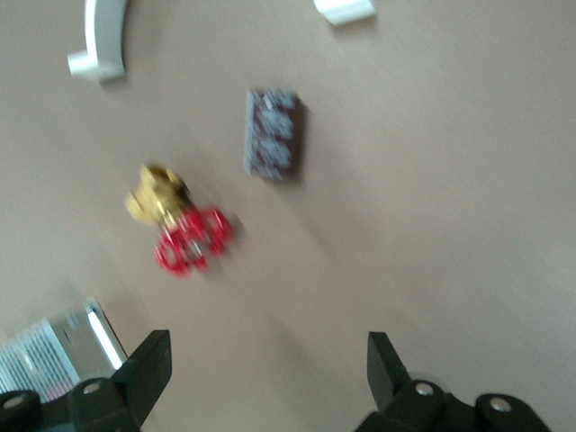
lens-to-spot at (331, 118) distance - 21.0 centimeters
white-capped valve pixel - Not in frame
